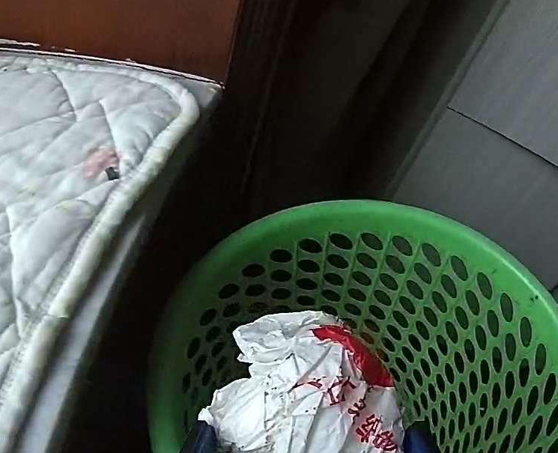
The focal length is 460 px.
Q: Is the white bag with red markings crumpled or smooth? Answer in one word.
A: Crumpled.
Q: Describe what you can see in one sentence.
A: A crumpled white bag with red markings is at a green perforated basket, beside a white quilted mattress or pad with a brown panel behind it and grey panels on the right.
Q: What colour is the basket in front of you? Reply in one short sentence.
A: The basket is green.
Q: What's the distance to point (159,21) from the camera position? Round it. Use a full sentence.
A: The camera sees point (159,21) at a depth of 0.27 m.
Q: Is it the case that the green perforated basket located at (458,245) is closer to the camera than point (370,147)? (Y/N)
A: Y.
